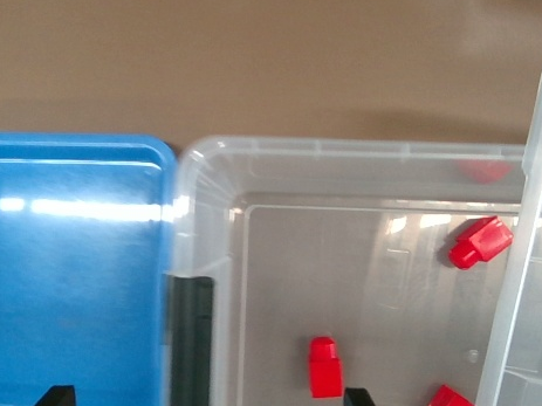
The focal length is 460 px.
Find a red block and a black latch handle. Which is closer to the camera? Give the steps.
Red block: pixel (324, 367), depth ≈ 45.5 cm
Black latch handle: pixel (190, 390), depth ≈ 33.0 cm
Compare the depths: 33.0 < 45.5
Closer to the camera: black latch handle
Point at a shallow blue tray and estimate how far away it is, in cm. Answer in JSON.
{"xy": [53, 286], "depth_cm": 51.2}
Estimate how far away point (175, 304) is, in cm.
33.2
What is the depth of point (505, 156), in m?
0.308
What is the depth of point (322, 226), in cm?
48.9
